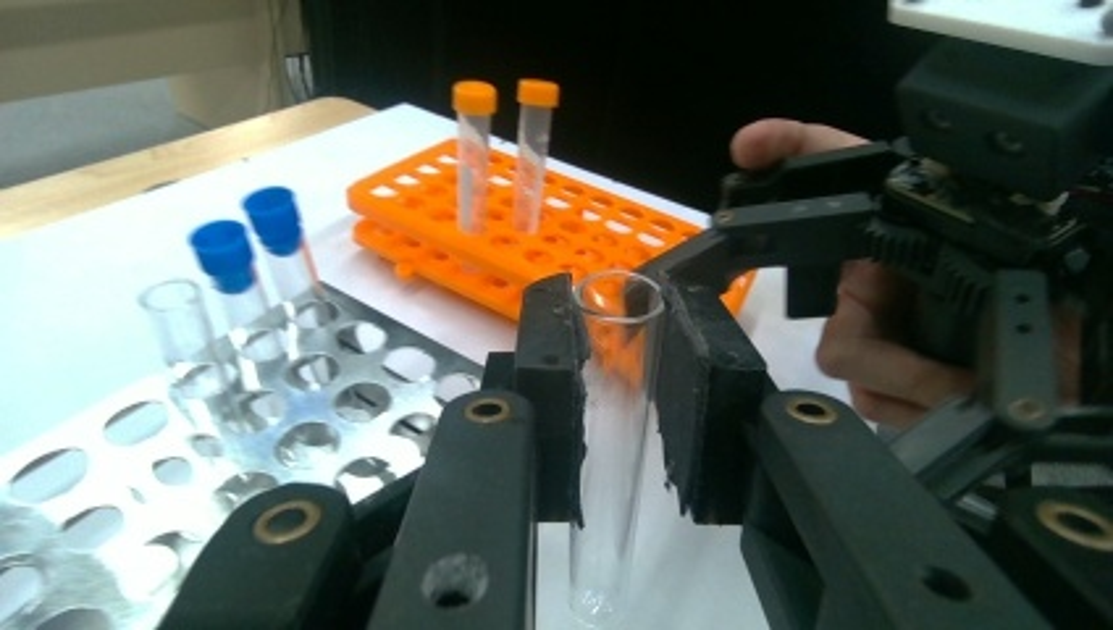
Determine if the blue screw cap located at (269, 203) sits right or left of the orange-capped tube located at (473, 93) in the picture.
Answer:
left
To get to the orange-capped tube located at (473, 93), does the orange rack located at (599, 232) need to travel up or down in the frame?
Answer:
up
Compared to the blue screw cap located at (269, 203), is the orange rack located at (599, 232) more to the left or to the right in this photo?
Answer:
right
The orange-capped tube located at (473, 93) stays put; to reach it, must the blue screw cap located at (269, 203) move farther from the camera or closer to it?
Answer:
farther
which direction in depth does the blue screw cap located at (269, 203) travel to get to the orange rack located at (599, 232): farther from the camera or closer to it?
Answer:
farther
